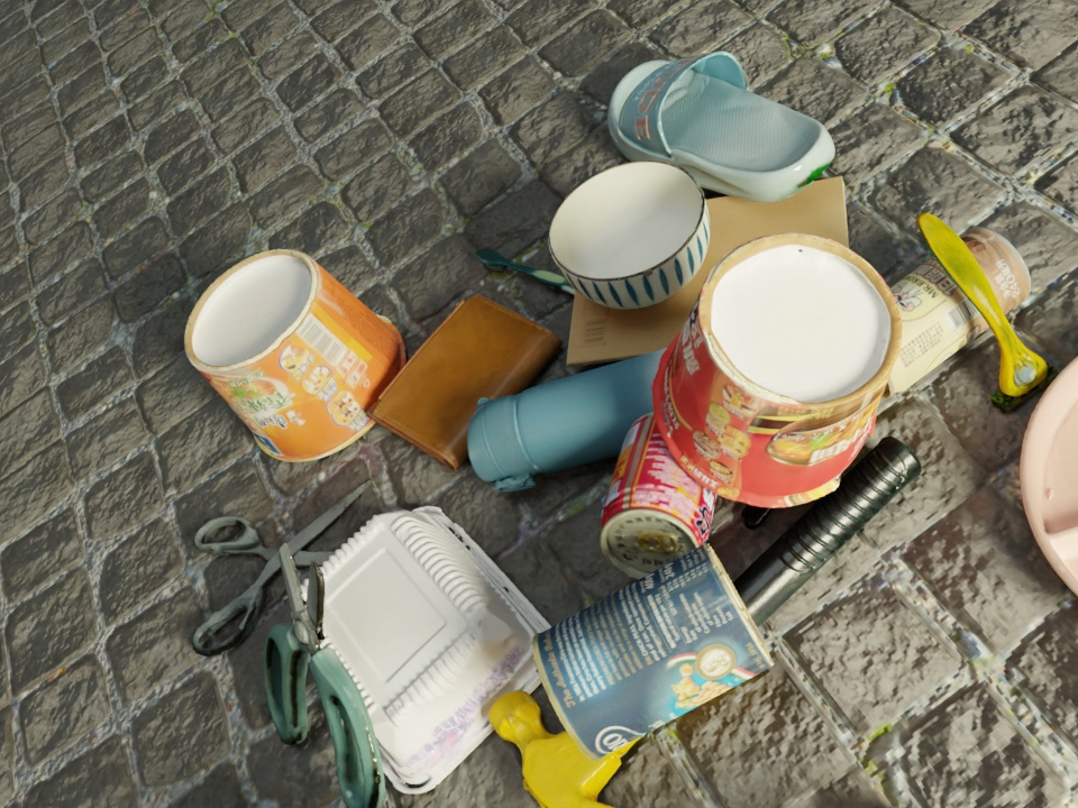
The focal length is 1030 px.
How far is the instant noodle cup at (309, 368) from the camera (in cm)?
82.9
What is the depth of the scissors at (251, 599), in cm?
77.4
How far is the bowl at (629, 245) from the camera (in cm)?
75.3
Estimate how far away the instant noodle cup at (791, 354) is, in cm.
58.6
